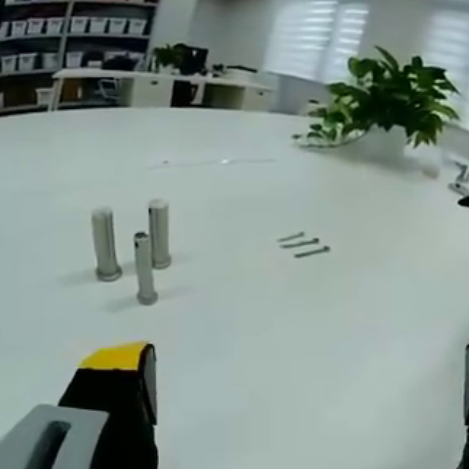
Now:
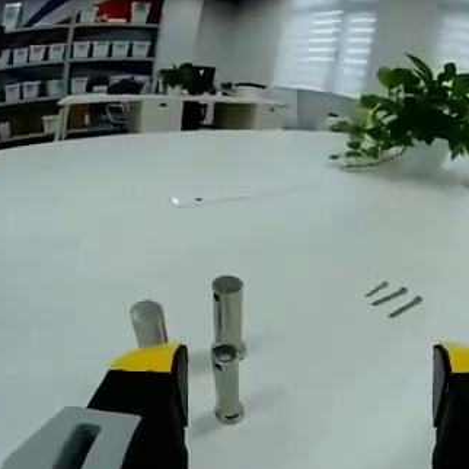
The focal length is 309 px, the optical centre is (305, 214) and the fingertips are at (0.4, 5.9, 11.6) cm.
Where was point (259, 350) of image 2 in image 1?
[182, 263]
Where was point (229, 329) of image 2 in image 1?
[157, 241]
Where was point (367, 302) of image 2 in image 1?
[279, 245]
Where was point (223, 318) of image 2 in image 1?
[153, 230]
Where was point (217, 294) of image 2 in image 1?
[150, 209]
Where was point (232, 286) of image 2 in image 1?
[161, 204]
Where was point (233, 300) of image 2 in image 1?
[162, 216]
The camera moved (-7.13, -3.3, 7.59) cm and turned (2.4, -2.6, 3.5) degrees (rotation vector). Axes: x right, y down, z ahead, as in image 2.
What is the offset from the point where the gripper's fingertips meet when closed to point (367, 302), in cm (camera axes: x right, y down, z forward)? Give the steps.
Match in image 1: (279, 245)
Lens distortion: small
Without the rotation = (279, 245) rotated by (-2.4, 2.6, -3.5) degrees = (295, 259)
Parallax in x = 295 - 367 = -72 px
Pixels from centre = 295 - 305 = -10 px
Depth = (focal length · move right - pixels from centre · move ahead) / parallax = (309 · (-7.13) - (-10) · 7.59) / (-72) = (-2203.17 - (-75.9)) / (-72) = -2127.27 / (-72) = 29.5 cm
Right of the camera ≈ 6.2 cm
Down from the camera ≈ 8.7 cm
From the fingertips = (right, down, depth) - fingertips = (6.2, 8.7, 29.5) - (0.4, 5.9, 11.6) = (5.8, 2.8, 17.9) cm
Between the fingers? no
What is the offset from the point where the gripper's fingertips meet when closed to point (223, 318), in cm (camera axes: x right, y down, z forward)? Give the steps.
Match in image 1: (153, 230)
Lens distortion: large, but it has little effect on this depth
Without the rotation = (153, 230) rotated by (-2.4, 2.6, -3.5) degrees = (171, 251)
Parallax in y = 251 - 318 = -67 px
Pixels from centre = 251 - 214 = 37 px
Depth = (focal length · move down - pixels from centre · move ahead) / parallax = (309 · (-3.3) - 37 · 7.59) / (-67) = (-1019.7 - 280.83) / (-67) = -1300.53 / (-67) = 19.4 cm
Right of the camera ≈ -5.5 cm
Down from the camera ≈ 7.0 cm
From the fingertips = (right, down, depth) - fingertips = (-5.5, 7.0, 19.4) - (0.4, 5.9, 11.6) = (-5.9, 1.1, 7.8) cm
Between the fingers? no
